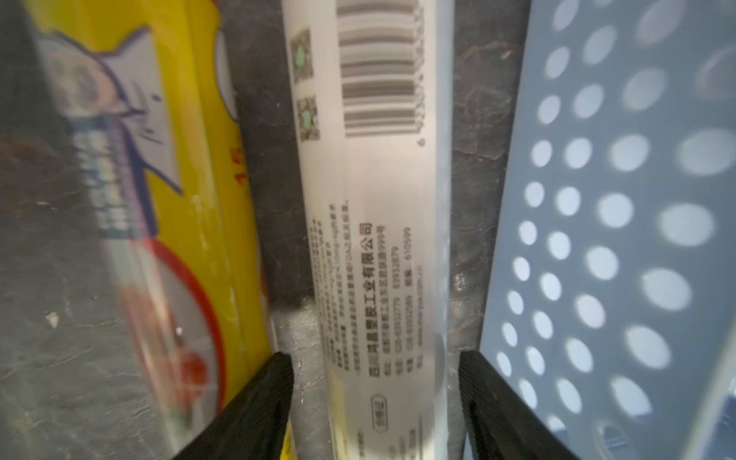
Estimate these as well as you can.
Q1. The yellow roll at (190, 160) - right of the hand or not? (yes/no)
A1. no

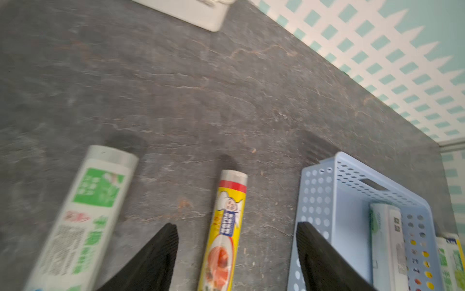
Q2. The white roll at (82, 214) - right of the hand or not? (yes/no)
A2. no

